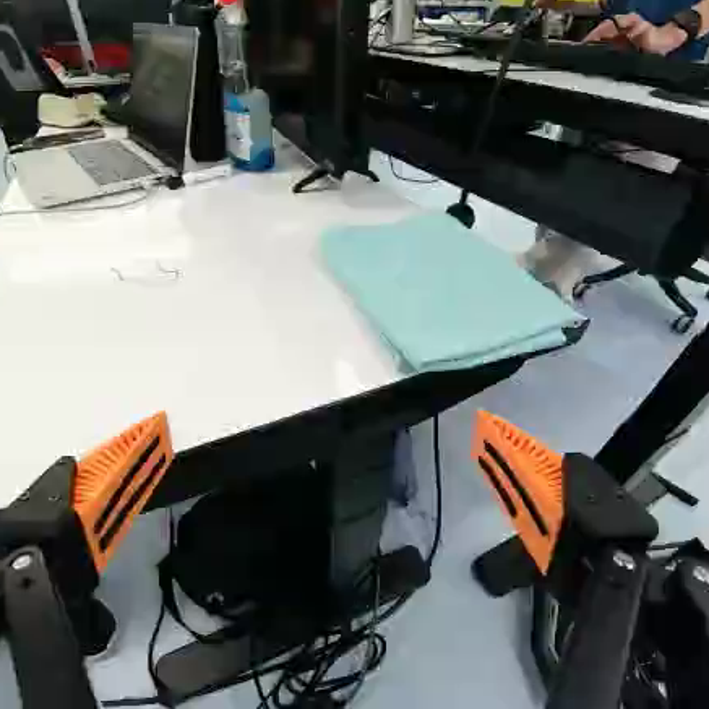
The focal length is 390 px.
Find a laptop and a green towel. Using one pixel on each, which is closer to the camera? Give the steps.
Laptop: pixel (91, 169), depth ≈ 66.5 cm
Green towel: pixel (448, 299), depth ≈ 36.9 cm
Comparison: 36.9 < 66.5
Closer to the camera: green towel
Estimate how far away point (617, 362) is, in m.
1.416
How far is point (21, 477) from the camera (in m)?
0.226
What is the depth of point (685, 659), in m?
0.090
